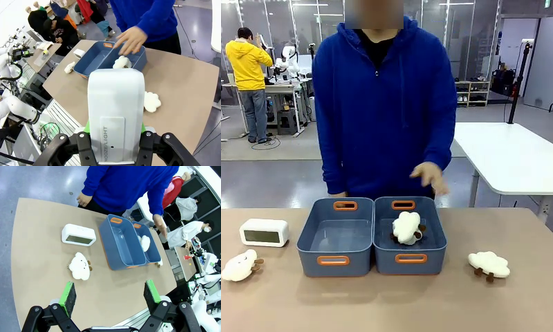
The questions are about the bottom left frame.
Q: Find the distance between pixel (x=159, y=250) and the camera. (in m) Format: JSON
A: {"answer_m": 1.067}
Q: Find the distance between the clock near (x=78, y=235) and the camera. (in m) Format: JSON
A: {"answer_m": 0.465}
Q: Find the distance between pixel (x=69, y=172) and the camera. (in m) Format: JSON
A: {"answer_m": 2.096}
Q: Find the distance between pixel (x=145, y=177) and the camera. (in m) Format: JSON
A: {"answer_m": 0.588}
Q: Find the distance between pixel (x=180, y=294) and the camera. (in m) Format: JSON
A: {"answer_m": 1.705}
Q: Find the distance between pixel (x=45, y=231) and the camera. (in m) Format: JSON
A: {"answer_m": 0.450}
